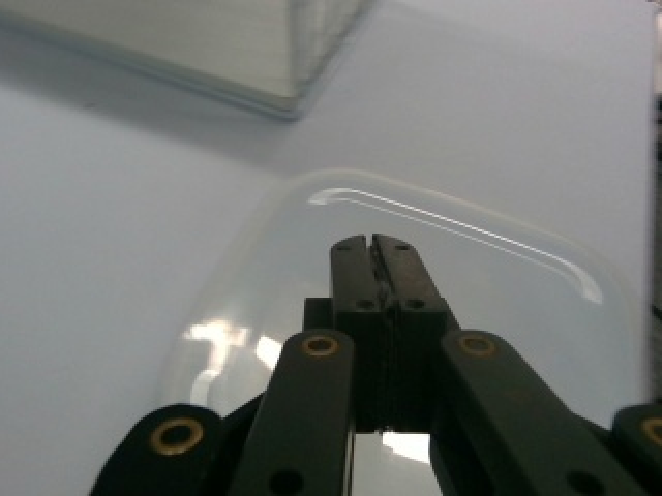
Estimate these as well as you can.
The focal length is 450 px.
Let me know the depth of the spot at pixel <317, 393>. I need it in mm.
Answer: roughly 61 mm
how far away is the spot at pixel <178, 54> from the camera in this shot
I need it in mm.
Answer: roughly 272 mm
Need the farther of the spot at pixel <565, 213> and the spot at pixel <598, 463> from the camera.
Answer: the spot at pixel <565, 213>
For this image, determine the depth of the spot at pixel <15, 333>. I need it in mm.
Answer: roughly 193 mm
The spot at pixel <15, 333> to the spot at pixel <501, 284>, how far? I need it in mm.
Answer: roughly 220 mm
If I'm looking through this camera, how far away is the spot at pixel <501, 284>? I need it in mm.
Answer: roughly 216 mm
